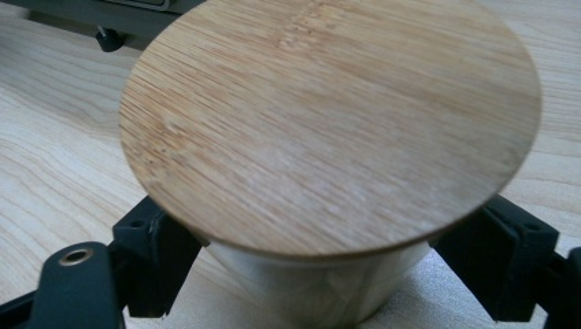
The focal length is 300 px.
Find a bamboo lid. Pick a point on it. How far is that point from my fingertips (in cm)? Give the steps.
Where the fingertips would meet: pixel (313, 181), depth ≈ 11.2 cm
Bamboo lid: pixel (329, 119), depth ≈ 4.4 cm
Ahead = object depth − fingertip depth = 4.4 − 11.2 = -6.8 cm
Right of the fingertips ≈ -0.3 cm
Down from the fingertips ≈ -1.3 cm
Total distance = √(ahead² + right² + down²) = √((-6.8)² + (-0.3)² + (-1.3)²) = 6.9 cm
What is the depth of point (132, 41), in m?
0.226
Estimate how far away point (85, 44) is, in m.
0.232
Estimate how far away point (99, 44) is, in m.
0.230
